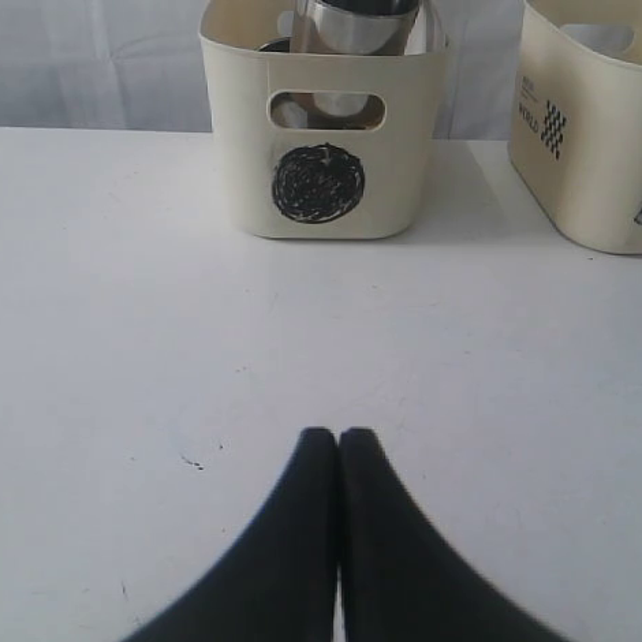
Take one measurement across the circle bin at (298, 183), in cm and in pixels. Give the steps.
True size ≈ 15.4 cm
Opposite edges: (213, 119), (435, 119)
Size in the image = 435 − 213 = 222 px
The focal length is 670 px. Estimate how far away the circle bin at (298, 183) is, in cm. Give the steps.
Distance from the camera = focal length × true size ÷ size in the image = 670 × 15.4 ÷ 222 = 46.5 cm
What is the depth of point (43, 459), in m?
0.33
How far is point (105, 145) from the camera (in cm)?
65.7
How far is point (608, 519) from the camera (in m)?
0.31
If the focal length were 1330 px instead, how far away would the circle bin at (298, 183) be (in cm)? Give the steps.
Distance from the camera = focal length × true size ÷ size in the image = 1330 × 15.4 ÷ 222 = 92.3 cm
